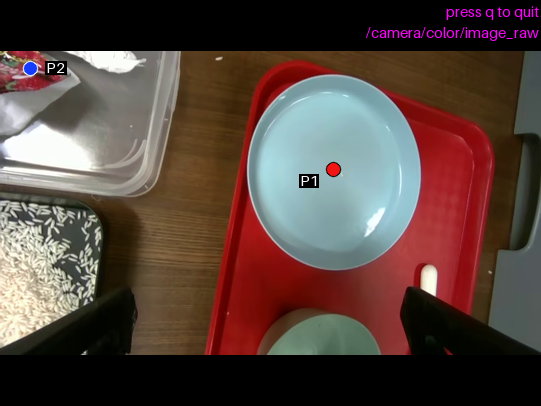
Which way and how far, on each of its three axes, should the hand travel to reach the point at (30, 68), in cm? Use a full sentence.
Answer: The move is 15.6 centimetres to the left, 7.4 centimetres up and 12.8 centimetres forward.
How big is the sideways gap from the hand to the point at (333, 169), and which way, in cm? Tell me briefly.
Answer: Best guess: 6.3 centimetres to the right.
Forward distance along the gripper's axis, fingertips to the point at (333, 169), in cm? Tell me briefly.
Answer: I'd say 19.4 centimetres.
